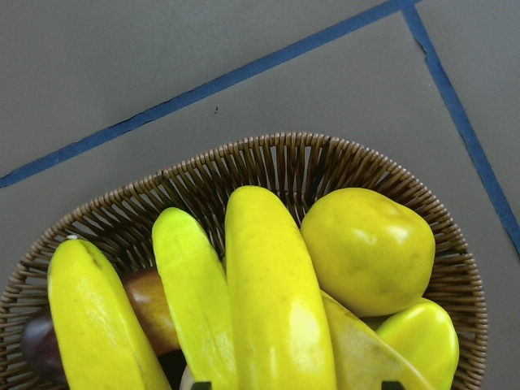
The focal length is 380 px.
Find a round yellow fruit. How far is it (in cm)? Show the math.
Location: (370, 247)
Endpoints: (311, 208), (423, 291)
Apparent size = sqrt((423 - 311)**2 + (291 - 208)**2) = 139 px
Actual size ~ 7.4 cm
Depth = focal length * actual size / apparent size = 380 * 7.4 / 139 = 20.2 cm
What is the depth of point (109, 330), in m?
0.187
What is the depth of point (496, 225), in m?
0.264
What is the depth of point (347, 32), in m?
0.277
